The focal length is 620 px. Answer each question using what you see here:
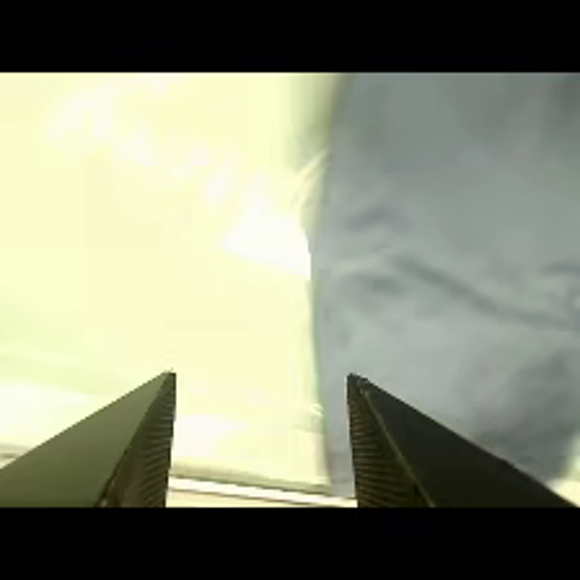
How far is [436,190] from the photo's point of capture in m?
0.23

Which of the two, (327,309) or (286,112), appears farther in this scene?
(327,309)

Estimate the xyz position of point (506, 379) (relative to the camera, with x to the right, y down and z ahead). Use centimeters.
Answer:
(12.8, 4.3, 33.6)

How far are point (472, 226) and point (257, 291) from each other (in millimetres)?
89

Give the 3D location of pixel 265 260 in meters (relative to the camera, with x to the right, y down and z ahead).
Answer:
(-0.002, -0.016, 0.242)

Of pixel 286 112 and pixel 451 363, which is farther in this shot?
pixel 451 363

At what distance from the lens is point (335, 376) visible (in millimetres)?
306

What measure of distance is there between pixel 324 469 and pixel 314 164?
21.9 centimetres

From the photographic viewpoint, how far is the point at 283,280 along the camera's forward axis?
0.825ft

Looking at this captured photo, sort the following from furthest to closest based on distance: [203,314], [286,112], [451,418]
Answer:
[451,418] > [203,314] > [286,112]

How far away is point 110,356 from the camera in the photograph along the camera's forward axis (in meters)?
0.27

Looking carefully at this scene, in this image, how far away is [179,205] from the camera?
21.8 centimetres

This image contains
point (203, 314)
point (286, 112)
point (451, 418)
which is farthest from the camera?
point (451, 418)

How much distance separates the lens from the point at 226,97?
193 mm

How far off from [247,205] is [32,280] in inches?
3.30

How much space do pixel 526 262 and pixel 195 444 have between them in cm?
18.5

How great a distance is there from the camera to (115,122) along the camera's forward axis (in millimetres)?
192

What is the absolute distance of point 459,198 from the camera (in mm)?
235

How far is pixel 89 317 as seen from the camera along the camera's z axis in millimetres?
247

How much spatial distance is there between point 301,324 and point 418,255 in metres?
0.06

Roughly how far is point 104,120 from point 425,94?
10.2 cm

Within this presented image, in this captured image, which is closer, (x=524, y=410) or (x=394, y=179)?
(x=394, y=179)

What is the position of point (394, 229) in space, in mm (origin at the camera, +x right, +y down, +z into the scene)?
(48, -27, 240)
